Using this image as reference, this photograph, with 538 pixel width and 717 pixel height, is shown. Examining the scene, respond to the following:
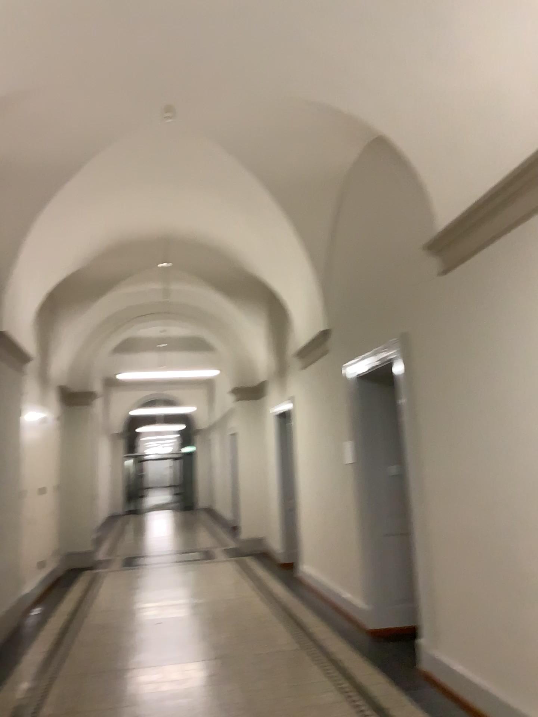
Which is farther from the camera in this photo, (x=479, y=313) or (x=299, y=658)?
(x=299, y=658)

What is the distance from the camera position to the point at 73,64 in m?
4.36

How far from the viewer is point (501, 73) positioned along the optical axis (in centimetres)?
322

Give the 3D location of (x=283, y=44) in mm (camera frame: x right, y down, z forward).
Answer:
(107, -2143, 4184)

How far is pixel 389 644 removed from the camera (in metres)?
4.62

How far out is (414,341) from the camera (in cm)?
430

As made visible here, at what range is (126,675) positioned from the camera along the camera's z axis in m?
4.45

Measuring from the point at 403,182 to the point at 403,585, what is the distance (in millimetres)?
2961

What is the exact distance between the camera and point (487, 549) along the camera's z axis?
11.3 feet

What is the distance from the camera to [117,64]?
14.8 ft

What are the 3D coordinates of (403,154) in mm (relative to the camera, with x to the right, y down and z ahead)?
(933, -1353, 4109)

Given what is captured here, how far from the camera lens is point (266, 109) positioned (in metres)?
4.95

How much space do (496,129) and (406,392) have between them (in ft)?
6.14

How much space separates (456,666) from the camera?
3.63 m

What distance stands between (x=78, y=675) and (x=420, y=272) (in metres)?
3.88

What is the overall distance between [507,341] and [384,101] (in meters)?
1.88

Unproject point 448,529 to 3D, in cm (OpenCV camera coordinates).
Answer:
(114, 112, 376)

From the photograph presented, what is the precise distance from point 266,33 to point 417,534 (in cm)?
363

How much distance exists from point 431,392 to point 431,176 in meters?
1.45
